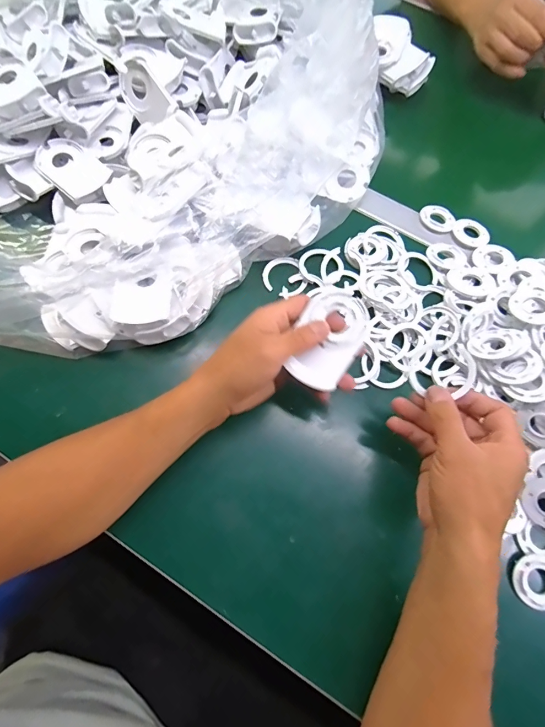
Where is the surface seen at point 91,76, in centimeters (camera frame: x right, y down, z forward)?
(-21.9, -34.6, 44.4)

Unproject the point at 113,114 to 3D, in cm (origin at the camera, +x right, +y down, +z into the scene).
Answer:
(-19.8, -30.9, 45.6)

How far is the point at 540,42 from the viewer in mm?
463

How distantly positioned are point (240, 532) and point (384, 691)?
0.154m

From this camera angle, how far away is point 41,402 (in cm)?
35.8

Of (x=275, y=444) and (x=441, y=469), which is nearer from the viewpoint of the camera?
(x=441, y=469)

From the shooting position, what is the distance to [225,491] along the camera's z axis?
1.130ft

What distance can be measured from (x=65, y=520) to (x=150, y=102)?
469 mm

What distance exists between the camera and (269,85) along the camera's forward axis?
1.484 feet

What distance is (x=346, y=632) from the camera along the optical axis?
31.0cm

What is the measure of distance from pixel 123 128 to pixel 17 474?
419 millimetres

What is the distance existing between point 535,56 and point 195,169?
47.7cm

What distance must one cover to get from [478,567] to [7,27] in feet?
2.545

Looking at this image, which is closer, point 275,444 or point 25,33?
point 275,444

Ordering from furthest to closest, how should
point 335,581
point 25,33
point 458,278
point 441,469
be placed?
point 25,33, point 458,278, point 335,581, point 441,469

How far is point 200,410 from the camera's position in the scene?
0.306 m

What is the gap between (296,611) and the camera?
1.045 ft

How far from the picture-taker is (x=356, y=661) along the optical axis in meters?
0.300

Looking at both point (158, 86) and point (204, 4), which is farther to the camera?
point (204, 4)

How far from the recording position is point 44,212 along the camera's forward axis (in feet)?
1.387

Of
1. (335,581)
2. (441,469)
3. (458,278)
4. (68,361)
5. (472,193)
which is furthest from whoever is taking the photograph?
(472,193)

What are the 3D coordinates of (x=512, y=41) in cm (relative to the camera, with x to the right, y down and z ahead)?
(30.0, -40.2, 46.5)

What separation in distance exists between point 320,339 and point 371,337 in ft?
0.334
